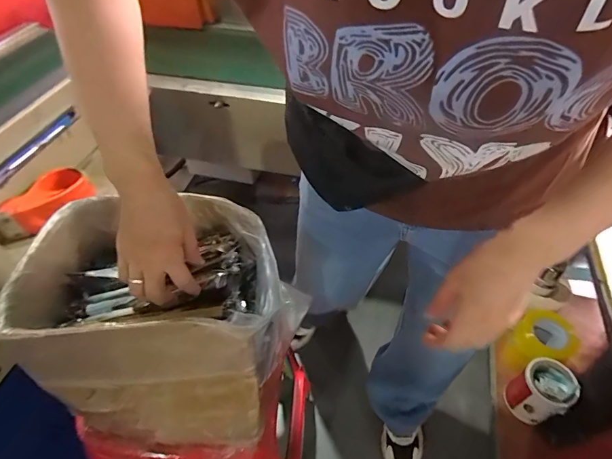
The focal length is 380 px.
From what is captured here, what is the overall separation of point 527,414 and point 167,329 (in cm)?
88.1

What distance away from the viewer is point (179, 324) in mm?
406

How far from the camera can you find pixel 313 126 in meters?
0.404

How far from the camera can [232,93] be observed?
38.90 inches

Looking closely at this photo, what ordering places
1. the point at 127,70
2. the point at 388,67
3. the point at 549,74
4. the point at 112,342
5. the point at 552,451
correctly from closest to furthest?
1. the point at 549,74
2. the point at 388,67
3. the point at 127,70
4. the point at 112,342
5. the point at 552,451

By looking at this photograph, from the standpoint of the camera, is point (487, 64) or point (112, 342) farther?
point (112, 342)

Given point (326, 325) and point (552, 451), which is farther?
point (326, 325)

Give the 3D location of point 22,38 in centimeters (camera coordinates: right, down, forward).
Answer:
(-65.3, -44.0, 87.1)

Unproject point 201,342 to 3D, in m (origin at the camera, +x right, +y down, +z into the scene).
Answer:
(-0.117, 0.126, 0.428)

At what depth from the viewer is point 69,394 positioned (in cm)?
46.3

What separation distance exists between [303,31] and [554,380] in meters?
0.948

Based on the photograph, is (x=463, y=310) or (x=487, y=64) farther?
(x=463, y=310)

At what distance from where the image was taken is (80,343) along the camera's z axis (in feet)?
1.307

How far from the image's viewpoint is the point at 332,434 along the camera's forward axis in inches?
42.13

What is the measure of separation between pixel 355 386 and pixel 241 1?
1103mm

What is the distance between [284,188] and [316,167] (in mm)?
1172

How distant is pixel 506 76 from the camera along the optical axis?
0.184m

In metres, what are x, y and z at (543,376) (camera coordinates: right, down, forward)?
(0.537, 0.333, 0.860)

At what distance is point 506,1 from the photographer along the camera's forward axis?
0.159 meters

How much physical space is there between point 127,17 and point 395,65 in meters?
0.284

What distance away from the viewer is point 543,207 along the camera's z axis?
0.331 meters

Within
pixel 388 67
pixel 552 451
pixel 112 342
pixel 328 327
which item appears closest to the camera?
pixel 388 67

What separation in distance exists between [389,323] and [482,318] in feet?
2.620
